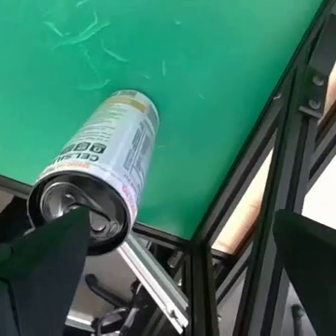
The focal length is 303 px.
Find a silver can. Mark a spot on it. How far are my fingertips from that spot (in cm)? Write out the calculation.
Where the fingertips would meet: at (183, 221), depth ≈ 10.9 cm
Silver can: at (98, 168), depth ≈ 15.4 cm
Ahead = object depth − fingertip depth = 15.4 − 10.9 = 4.5 cm
Right of the fingertips ≈ -3.9 cm
Down from the fingertips ≈ -1.9 cm
Straight-line distance = √(ahead² + right² + down²) = √(4.5² + (-3.9)² + (-1.9)²) = 6.3 cm
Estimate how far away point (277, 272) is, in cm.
17.9
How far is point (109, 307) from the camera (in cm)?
169.1
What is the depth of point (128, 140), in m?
0.191
